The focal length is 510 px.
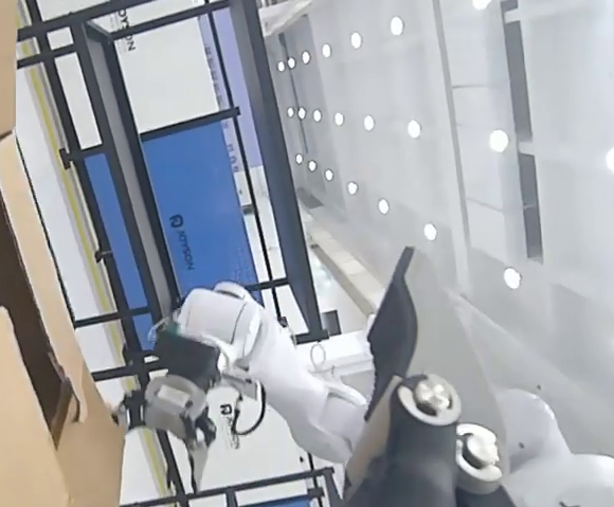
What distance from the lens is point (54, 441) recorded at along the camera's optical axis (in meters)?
0.367

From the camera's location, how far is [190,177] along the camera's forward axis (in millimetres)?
3148

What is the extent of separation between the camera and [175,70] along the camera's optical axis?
116.25 inches

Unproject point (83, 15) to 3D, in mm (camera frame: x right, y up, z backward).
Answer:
(-417, 464, -888)

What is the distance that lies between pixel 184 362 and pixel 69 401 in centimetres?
17.2

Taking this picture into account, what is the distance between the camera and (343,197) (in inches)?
294.32

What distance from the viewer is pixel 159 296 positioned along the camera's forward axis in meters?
1.145

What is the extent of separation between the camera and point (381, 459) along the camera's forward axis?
82 millimetres

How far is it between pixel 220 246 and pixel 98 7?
2478 millimetres

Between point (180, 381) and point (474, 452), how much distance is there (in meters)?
0.520

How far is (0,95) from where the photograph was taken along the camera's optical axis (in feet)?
1.071

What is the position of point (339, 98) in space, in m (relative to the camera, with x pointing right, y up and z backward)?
(0.434, 2.089, -7.165)

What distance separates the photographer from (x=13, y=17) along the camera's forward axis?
0.333 meters

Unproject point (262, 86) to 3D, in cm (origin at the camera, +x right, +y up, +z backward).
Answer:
(-8.7, 34.0, -103.8)

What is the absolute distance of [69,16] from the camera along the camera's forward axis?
88.1cm
